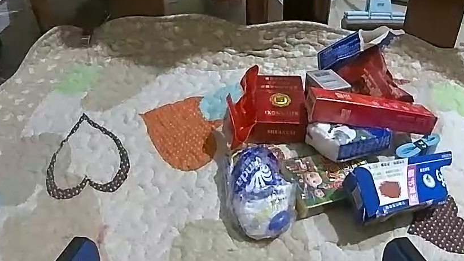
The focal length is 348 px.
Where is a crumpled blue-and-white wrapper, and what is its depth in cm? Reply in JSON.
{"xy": [260, 192], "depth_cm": 28.5}
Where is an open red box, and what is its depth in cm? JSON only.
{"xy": [267, 112], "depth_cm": 36.2}
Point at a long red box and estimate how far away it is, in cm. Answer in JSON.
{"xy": [369, 109], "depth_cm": 32.6}
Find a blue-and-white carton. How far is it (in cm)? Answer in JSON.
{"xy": [400, 187], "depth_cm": 28.0}
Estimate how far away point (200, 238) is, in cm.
29.3
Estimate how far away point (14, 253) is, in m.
0.272
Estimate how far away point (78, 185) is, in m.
0.335
